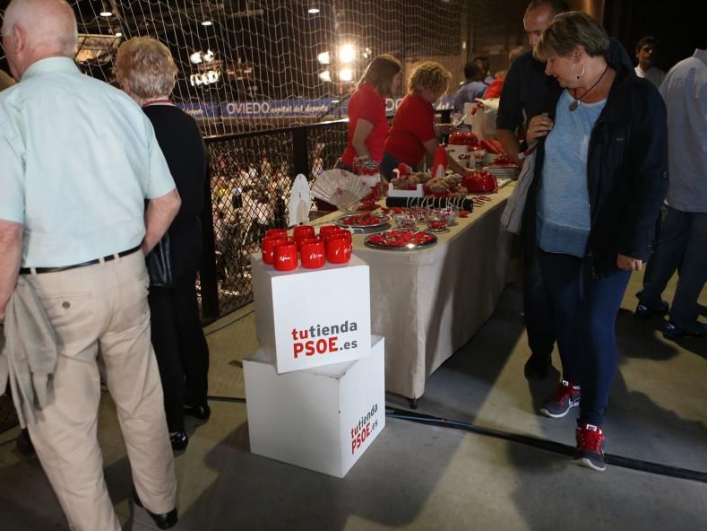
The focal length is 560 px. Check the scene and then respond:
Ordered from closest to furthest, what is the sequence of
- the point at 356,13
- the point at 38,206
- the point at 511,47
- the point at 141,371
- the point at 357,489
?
the point at 38,206, the point at 141,371, the point at 357,489, the point at 356,13, the point at 511,47

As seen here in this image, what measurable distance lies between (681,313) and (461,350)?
1.15 metres

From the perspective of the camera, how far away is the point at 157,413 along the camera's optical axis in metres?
1.58

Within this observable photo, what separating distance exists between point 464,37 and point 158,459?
10.1m

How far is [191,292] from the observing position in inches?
80.8

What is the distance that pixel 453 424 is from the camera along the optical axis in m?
2.19

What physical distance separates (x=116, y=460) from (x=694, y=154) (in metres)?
2.83

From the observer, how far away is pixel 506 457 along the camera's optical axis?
200cm

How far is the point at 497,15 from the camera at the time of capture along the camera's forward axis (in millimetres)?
10735

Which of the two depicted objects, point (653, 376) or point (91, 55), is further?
point (91, 55)

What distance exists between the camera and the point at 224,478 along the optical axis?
190 cm

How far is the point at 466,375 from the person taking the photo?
259cm

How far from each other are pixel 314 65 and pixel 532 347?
23.8 ft

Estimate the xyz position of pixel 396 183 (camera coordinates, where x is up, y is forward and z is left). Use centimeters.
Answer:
(42, 292, -22)

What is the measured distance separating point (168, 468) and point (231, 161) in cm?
238

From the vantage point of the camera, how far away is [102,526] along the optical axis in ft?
4.79

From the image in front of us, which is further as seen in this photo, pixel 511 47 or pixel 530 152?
pixel 511 47

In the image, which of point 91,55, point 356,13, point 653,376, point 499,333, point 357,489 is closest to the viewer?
point 357,489

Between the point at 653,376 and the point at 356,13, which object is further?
the point at 356,13

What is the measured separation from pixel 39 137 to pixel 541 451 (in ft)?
6.05

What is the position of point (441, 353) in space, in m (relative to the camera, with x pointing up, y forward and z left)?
(-0.38, 2.45, -0.37)

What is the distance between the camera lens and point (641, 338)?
299 centimetres

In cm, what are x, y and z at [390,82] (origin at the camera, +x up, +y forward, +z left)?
(108, 333, -21)
